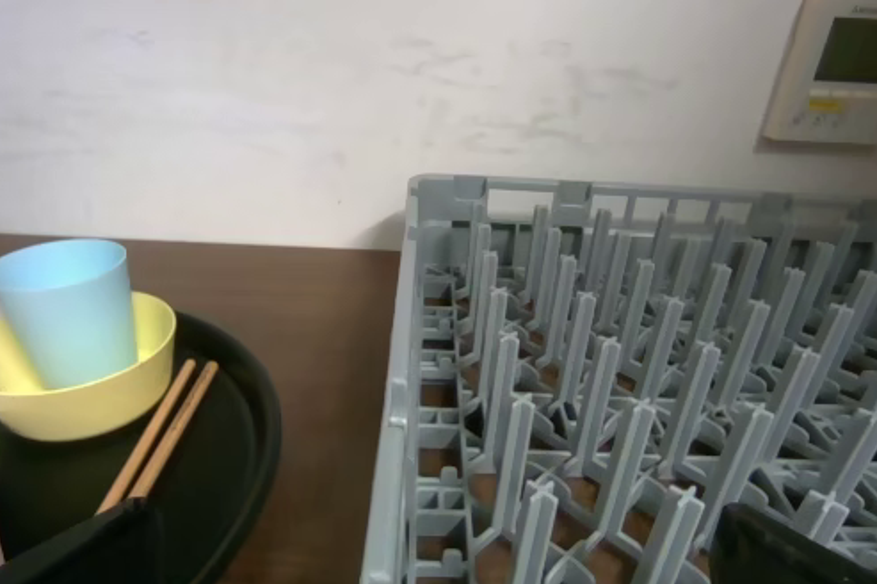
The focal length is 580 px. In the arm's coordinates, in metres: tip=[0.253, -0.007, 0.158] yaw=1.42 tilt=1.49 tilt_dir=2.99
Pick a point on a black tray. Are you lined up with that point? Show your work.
Black tray: pixel (54, 478)
Spot straight below the gripper: below the image
Error right in the image ≈ -0.206 m
Error up in the image ≈ 0.169 m
Image right, in the arm's axes = (cos(yaw), sin(yaw)) = (cos(1.42), sin(1.42)) = (0.150, 0.989)
Image up, in the arm's axes = (-sin(yaw), cos(yaw)) = (-0.989, 0.150)
Move = error right × image right + error up × image up = -0.206 × (0.150, 0.989) + 0.169 × (-0.989, 0.150) = (-0.198, -0.178) m
Goal = tip + move = (0.253, -0.007) + (-0.198, -0.178) = (0.055, -0.185) m
Distance to move = √((-0.198)² + (-0.178)²) = 0.266 m
Lined up (within 0.02 m)? 0.266 ≥ 0.02, so no
